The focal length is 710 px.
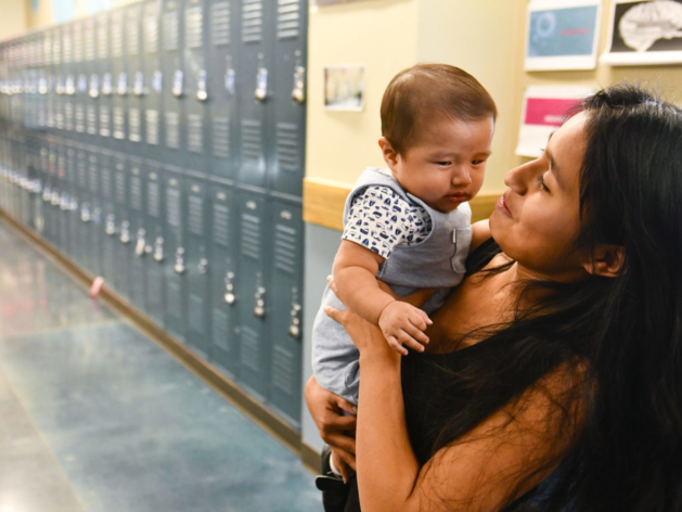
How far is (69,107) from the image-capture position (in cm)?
586

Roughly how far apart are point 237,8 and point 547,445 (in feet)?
9.41

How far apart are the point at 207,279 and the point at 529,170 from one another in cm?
297

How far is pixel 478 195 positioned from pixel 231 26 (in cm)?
168

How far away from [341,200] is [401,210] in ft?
4.63

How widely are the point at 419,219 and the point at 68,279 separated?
5.17m

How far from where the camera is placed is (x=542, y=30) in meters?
2.15

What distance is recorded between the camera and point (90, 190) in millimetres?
5502

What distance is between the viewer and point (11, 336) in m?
4.33

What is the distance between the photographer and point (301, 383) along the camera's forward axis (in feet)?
9.89

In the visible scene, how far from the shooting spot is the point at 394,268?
116 centimetres

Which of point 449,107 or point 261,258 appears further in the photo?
point 261,258

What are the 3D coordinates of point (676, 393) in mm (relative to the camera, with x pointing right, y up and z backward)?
(398, -163, -841)

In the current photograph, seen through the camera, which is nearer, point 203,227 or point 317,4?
point 317,4

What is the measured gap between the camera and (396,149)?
1223 millimetres

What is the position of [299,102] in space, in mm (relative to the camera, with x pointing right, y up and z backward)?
(-164, 613, -2836)

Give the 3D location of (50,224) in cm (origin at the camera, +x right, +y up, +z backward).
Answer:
(-265, 29, -658)

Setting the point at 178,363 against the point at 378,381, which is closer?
the point at 378,381

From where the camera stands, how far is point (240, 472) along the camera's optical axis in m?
2.85

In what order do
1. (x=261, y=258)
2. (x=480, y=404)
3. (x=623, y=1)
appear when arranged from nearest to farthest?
(x=480, y=404)
(x=623, y=1)
(x=261, y=258)

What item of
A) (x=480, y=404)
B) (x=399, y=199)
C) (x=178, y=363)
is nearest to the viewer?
(x=480, y=404)

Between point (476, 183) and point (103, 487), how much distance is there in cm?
210

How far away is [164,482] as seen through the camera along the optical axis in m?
2.75
